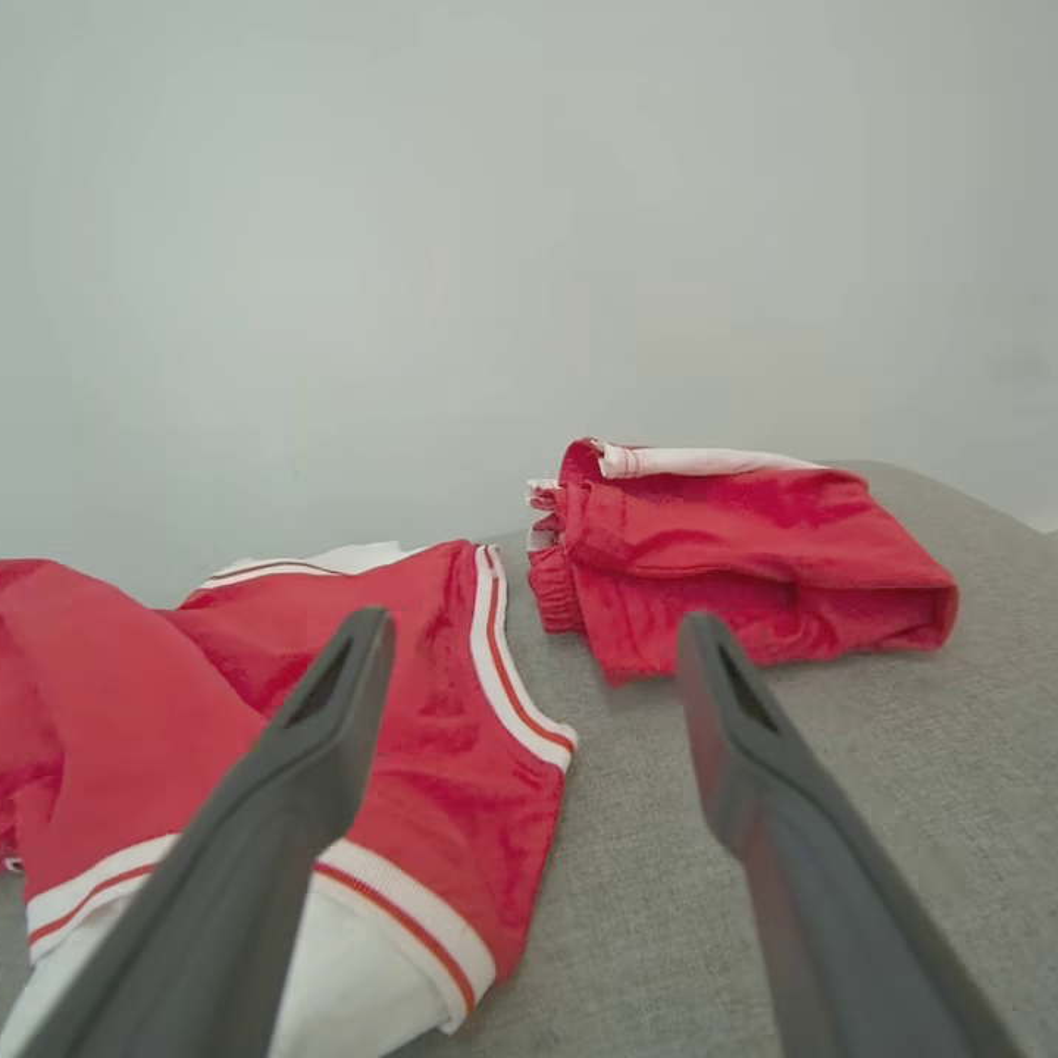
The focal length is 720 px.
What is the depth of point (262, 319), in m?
0.60
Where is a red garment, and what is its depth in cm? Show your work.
Position in the image: (767, 545)
Edges: (531, 558), (947, 572)
Span in pixels = √((947 − 531)² + (572 − 558)²) = 416 px
Actual span ≈ 15.9 cm
Distance from the camera = focal length × actual span ÷ span in pixels = 720 × 15.9 ÷ 416 = 27.5 cm
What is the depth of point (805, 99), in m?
0.58
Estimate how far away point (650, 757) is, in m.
0.25
